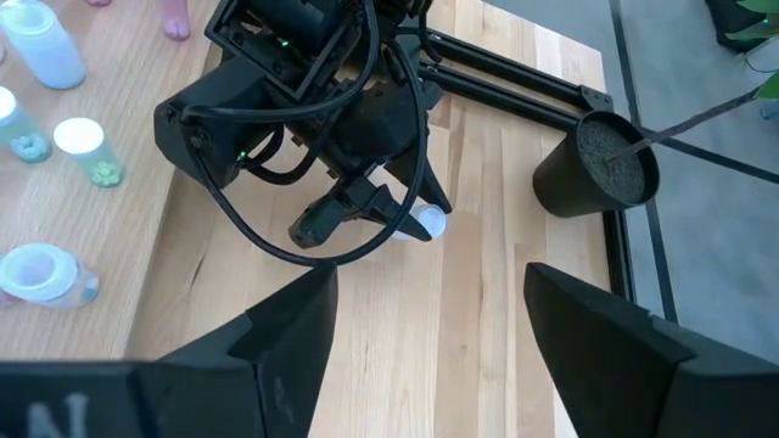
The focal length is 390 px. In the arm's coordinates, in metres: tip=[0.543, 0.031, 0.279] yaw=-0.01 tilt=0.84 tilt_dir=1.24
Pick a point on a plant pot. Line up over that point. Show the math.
Plant pot: pixel (577, 192)
Going straight down, the gripper lands at: (301, 359)
Gap right in the picture ≈ 0.290 m
Gap up in the picture ≈ 0.188 m
Picture right, in the arm's axes = (cos(yaw), sin(yaw)) = (cos(-0.01), sin(-0.01)) = (1.000, -0.010)
Picture up, in the arm's axes = (-sin(yaw), cos(yaw)) = (0.010, 1.000)
Move = gap right × picture right + gap up × picture up = 0.290 × (1.000, -0.010) + 0.188 × (0.010, 1.000) = (0.292, 0.185) m
Goal = tip + move = (0.543, 0.031) + (0.292, 0.185) = (0.835, 0.216) m
Length of the move = √(0.292² + 0.185²) = 0.346 m
Lined up before the move (within 0.02 m)? 0.346 ≥ 0.02, so no
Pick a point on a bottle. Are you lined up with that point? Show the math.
Bottle: pixel (41, 41)
Going straight down, the gripper lands at: (301, 359)
Gap right in the picture ≈ -0.220 m
Gap up in the picture ≈ 0.200 m
Picture right, in the arm's axes = (cos(yaw), sin(yaw)) = (cos(-0.01), sin(-0.01)) = (1.000, -0.010)
Picture up, in the arm's axes = (-sin(yaw), cos(yaw)) = (0.010, 1.000)
Move = gap right × picture right + gap up × picture up = -0.220 × (1.000, -0.010) + 0.200 × (0.010, 1.000) = (-0.218, 0.202) m
Goal = tip + move = (0.543, 0.031) + (-0.218, 0.202) = (0.325, 0.233) m
Length of the move = √((-0.218)² + 0.202²) = 0.297 m
Lined up (within 0.02 m)? 0.297 ≥ 0.02, so no
